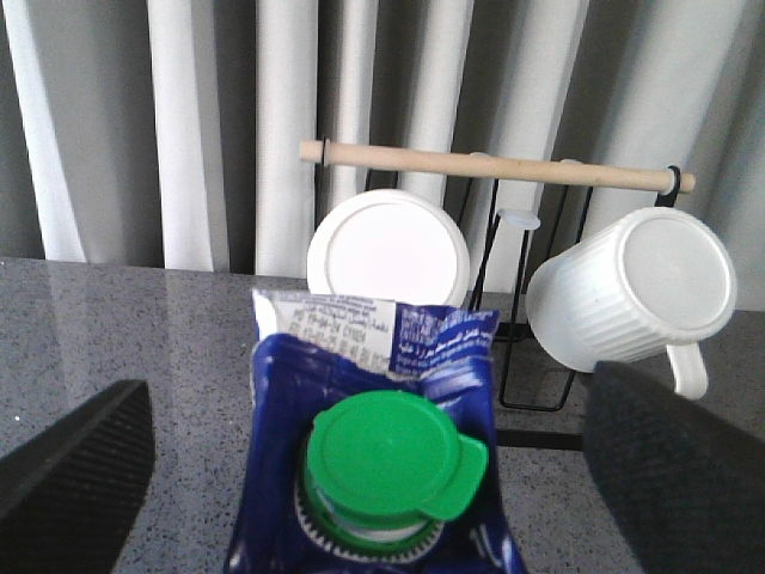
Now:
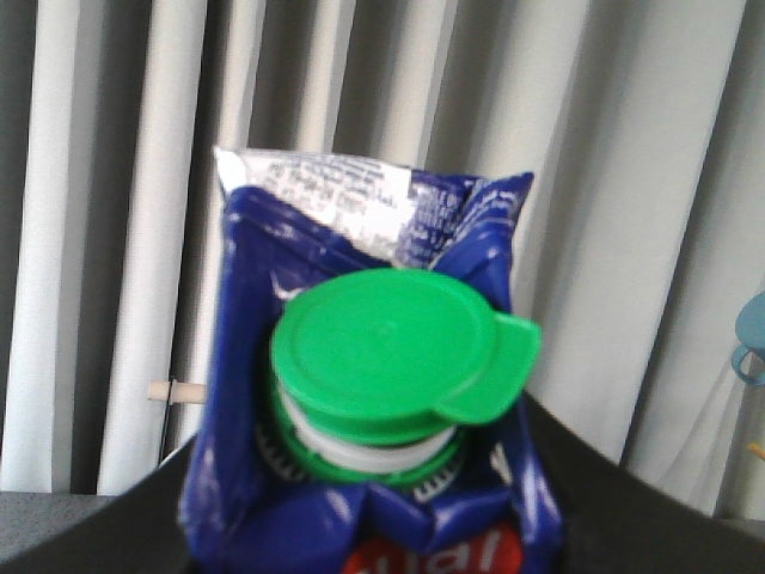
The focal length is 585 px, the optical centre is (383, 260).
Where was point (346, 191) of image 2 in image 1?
moved
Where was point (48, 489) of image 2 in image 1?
[210, 269]
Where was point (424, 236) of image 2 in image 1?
moved
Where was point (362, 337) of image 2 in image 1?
moved
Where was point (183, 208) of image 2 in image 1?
out of view
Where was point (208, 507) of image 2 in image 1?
on the gripper
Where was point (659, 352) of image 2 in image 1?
out of view
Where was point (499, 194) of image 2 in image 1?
moved
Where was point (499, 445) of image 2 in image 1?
on the gripper
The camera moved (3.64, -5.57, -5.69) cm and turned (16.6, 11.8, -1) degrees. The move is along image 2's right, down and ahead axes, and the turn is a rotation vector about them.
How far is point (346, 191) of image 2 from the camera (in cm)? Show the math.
In image 1: it moved, so can't triangulate
Estimated depth ≈ 10.1 cm
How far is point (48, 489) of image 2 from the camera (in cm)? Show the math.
In image 1: (210, 269)
Lens distortion: small
Without the rotation = (210, 269) rotated by (-16.6, -11.8, 1) degrees = (53, 449)
Shift in y = 449 − 489 = -40 px
Pixels from centre = 449 − 260 = 189 px
Depth = (focal length × move down − pixels from centre × move ahead) / shift = (585 × (-5.57) − 189 × (-5.69)) / (-40) = (-3258.45 − (-1075.41)) / (-40) = -2183.04 / (-40) = 54.6 cm
